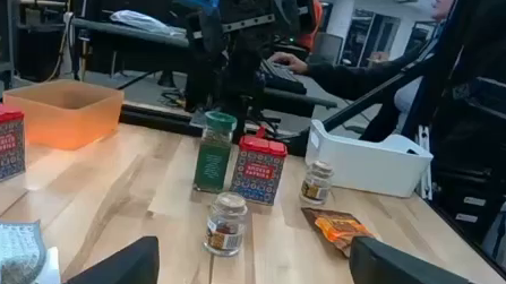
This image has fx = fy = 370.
Ignoring left-right and up-down, how far ahead of the fingers along the tool axis is the green cap? Answer in centimetres.

39 cm

L/R offset to the shiny orange seasoning-mix packet from the tips? Answer in centimetres.

Right 14 cm

I'd like the distance from the camera to the shiny orange seasoning-mix packet. Answer in centimetres.

48 cm

Do I correct left or right to get aligned with the green cap?

Left

